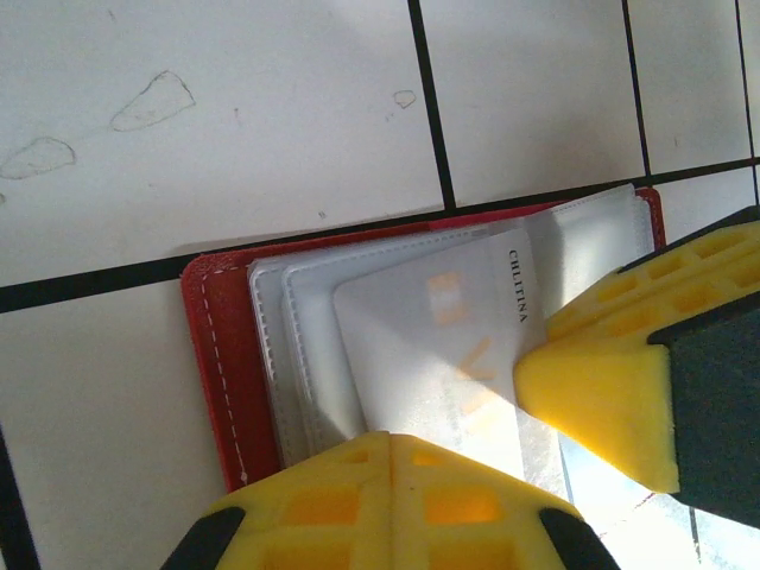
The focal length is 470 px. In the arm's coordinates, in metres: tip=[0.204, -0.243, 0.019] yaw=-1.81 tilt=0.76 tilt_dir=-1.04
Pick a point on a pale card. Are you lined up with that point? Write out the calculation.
Pale card: pixel (438, 333)
Spot straight below the gripper: (353, 444)
Gap right in the image ~ 0.013 m
Gap up in the image ~ 0.025 m
Image right, in the arm's axes = (cos(yaw), sin(yaw)) = (cos(-1.81), sin(-1.81)) = (-0.237, -0.972)
Image up, in the arm's axes = (-sin(yaw), cos(yaw)) = (0.972, -0.237)
Move = gap right * image right + gap up * image up = 0.013 * (-0.237, -0.972) + 0.025 * (0.972, -0.237) = (0.021, -0.019) m
Goal = tip + move = (0.204, -0.243) + (0.021, -0.019) = (0.225, -0.262) m
Length of the move = sqrt(0.021**2 + (-0.019)**2) = 0.028 m
Lined up (within 0.02 m)? 0.028 >= 0.02, so no
